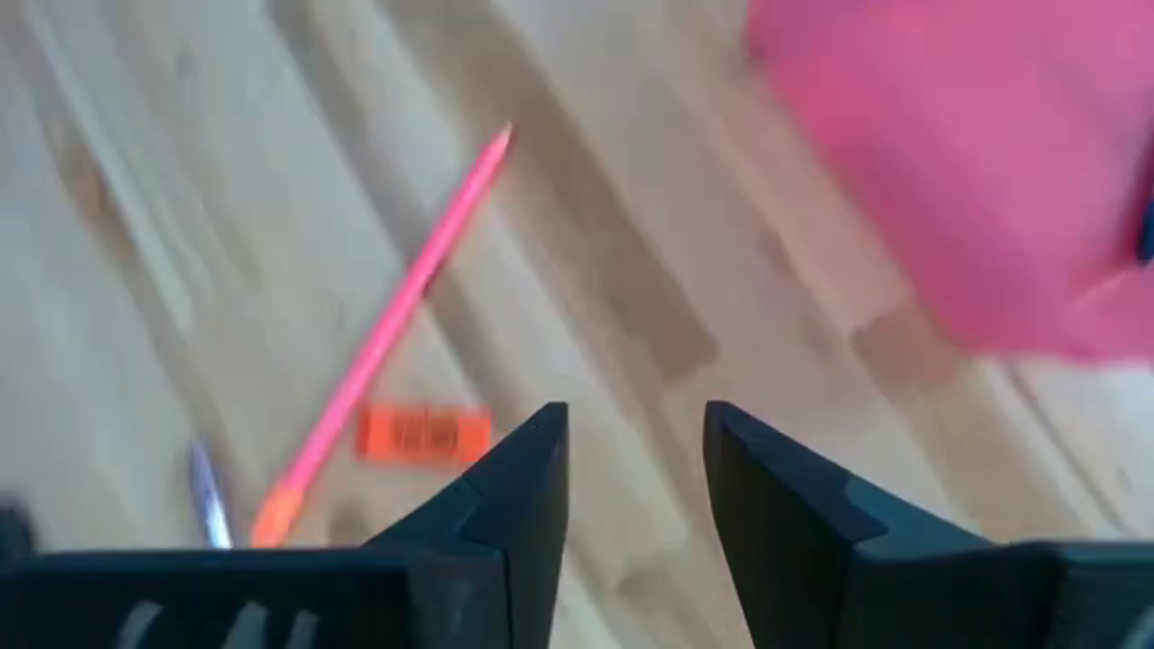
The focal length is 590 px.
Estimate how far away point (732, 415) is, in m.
0.099
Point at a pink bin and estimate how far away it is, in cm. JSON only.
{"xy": [970, 101], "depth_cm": 24.2}
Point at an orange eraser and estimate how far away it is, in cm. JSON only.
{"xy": [410, 433], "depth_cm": 21.6}
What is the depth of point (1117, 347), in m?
0.224
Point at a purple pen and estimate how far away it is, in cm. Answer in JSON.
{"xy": [202, 476], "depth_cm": 21.7}
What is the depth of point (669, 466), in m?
0.219
